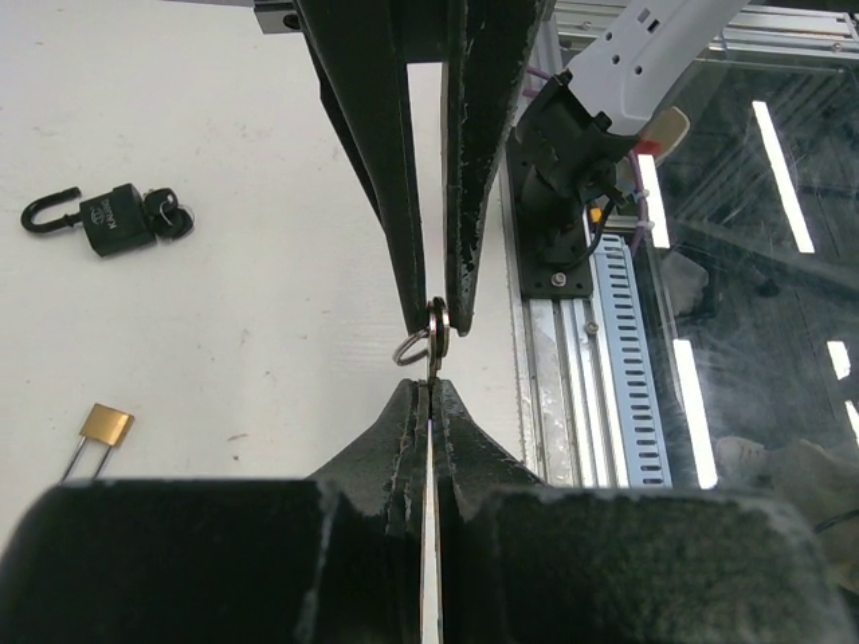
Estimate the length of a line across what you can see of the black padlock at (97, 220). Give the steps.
Real size ~ 14.1 cm
Endpoints: (25, 226), (188, 214)
Size in pixels = sqrt((188 - 25)**2 + (226 - 214)**2) = 163 px
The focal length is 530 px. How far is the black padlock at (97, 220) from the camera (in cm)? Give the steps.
Distance = focal length * real size / size in pixels = 530 * 14.1 / 163 = 45.8 cm
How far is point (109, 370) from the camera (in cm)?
42.8
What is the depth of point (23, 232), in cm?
46.4
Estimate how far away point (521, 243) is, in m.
0.509
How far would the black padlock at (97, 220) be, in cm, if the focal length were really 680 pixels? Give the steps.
Distance = focal length * real size / size in pixels = 680 * 14.1 / 163 = 58.8 cm
